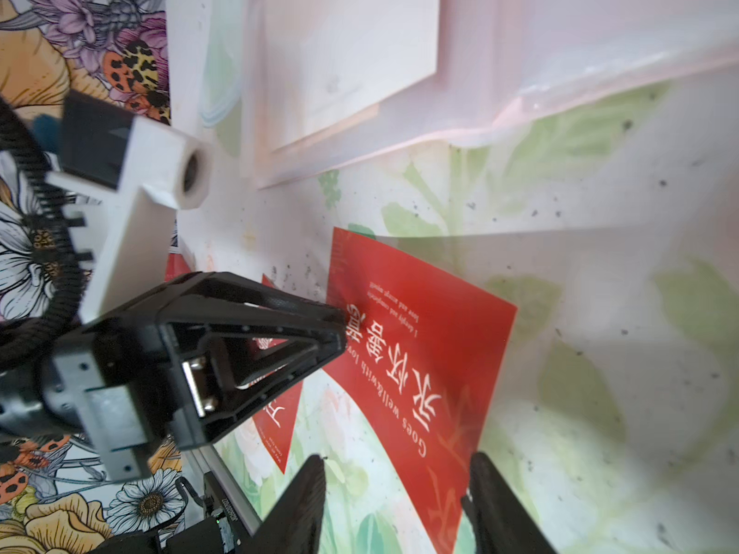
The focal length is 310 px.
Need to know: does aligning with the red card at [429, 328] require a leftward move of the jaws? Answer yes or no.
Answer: No
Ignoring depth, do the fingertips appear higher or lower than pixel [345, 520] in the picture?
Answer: Higher
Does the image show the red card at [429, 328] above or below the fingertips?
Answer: Above
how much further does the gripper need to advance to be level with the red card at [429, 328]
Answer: ~6.3cm
